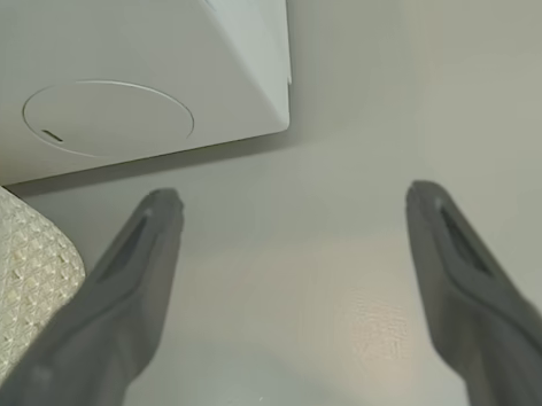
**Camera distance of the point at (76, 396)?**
7.2 cm

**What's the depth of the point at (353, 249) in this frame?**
41.0 cm

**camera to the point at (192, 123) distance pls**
40.6 cm

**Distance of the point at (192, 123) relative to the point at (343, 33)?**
16.6 cm

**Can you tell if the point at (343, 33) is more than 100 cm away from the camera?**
no

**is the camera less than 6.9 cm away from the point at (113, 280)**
no

